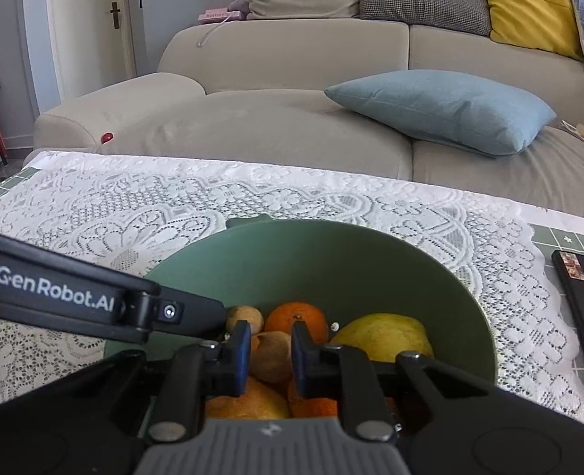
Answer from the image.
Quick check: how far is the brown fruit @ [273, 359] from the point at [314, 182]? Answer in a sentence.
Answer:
Going straight from the brown fruit @ [273, 359] to the point at [314, 182] covers 36.6 centimeters.
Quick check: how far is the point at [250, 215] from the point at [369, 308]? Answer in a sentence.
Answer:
Going straight from the point at [250, 215] to the point at [369, 308] covers 22.5 centimeters.
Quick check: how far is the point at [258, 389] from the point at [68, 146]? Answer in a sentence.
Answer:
Going straight from the point at [258, 389] to the point at [68, 146] covers 93.5 centimeters.
